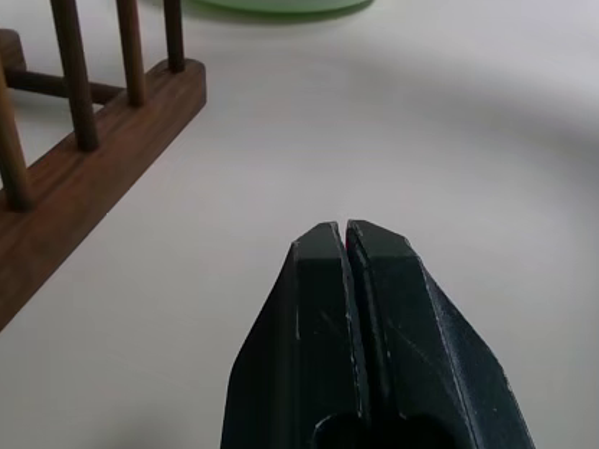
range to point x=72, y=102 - 19.6 centimetres
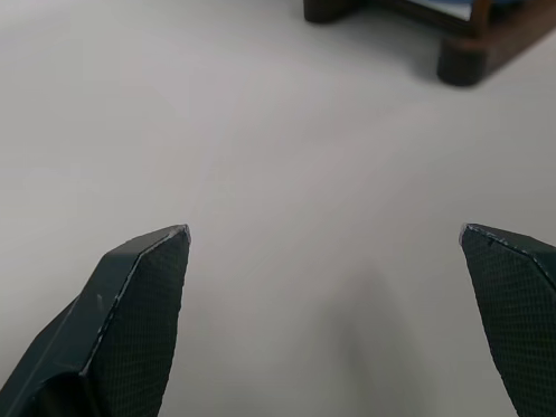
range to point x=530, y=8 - 22.1 centimetres
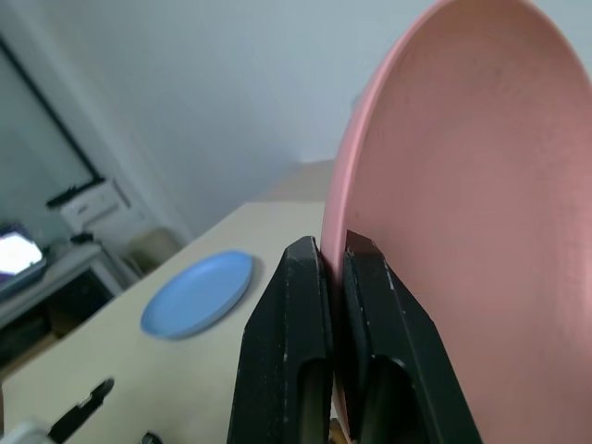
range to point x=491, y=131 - 15.1 centimetres
